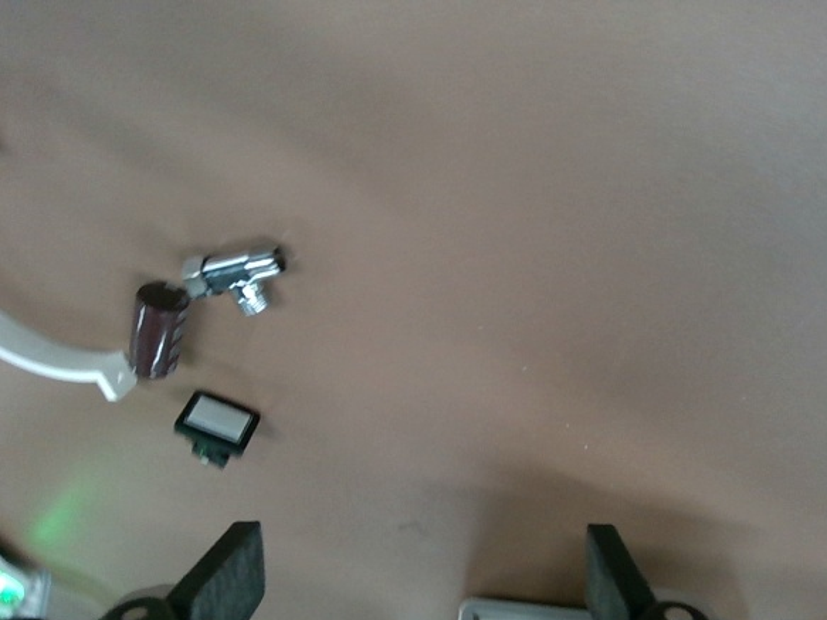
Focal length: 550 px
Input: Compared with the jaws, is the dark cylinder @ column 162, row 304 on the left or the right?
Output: left
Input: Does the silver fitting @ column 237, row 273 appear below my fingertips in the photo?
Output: no
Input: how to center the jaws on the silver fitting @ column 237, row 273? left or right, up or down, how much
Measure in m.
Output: 0.118 left and 0.091 up
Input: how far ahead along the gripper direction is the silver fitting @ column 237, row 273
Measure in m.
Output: 0.162
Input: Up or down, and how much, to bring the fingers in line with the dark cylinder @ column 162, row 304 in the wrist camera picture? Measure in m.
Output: 0.073 up
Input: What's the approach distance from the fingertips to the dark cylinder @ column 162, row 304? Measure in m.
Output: 0.175
